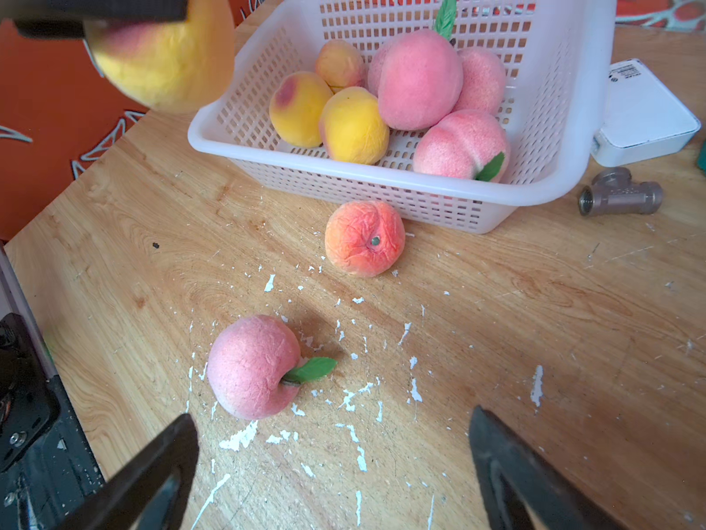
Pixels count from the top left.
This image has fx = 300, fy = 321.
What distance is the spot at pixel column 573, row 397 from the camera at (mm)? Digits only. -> 226
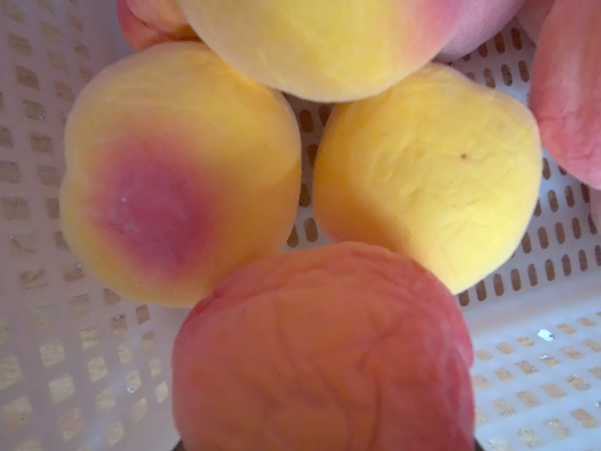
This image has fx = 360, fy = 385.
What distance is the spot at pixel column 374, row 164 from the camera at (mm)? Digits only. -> 111
